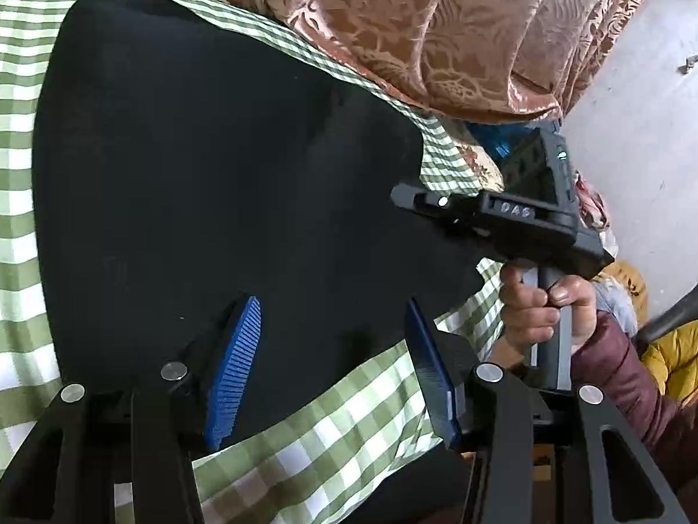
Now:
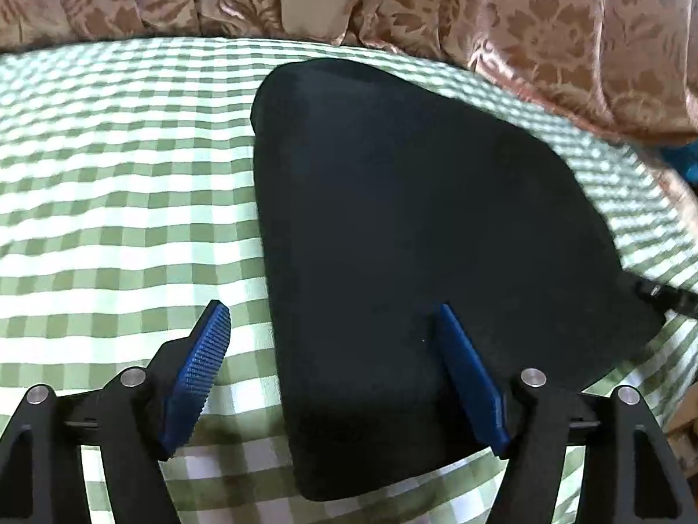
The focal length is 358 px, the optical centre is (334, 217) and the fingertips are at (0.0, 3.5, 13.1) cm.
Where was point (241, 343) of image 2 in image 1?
[34, 305]
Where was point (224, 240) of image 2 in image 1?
[18, 185]
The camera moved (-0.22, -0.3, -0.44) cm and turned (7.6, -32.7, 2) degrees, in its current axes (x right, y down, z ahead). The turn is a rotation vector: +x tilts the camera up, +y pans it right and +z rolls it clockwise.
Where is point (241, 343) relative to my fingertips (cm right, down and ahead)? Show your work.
Match in image 1: (34, 305)
Lens distortion: too large to triangulate
Estimated depth ≈ 16.1 cm
Right of the camera ≈ -4.5 cm
Down from the camera ≈ 6.1 cm
From the fingertips = (right, down, depth) - fingertips = (-4.5, 6.1, 16.1) - (0.0, 3.5, 13.1) = (-4.5, 2.6, 3.0) cm
Would the fingertips close on that exact spot? no
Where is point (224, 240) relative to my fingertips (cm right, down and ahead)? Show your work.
Match in image 1: (18, 185)
Lens distortion: too large to triangulate
Estimated depth ≈ 20.4 cm
Right of the camera ≈ -6.5 cm
Down from the camera ≈ 1.4 cm
From the fingertips = (right, down, depth) - fingertips = (-6.5, 1.4, 20.4) - (0.0, 3.5, 13.1) = (-6.5, -2.1, 7.3) cm
Would the fingertips close on that exact spot? no
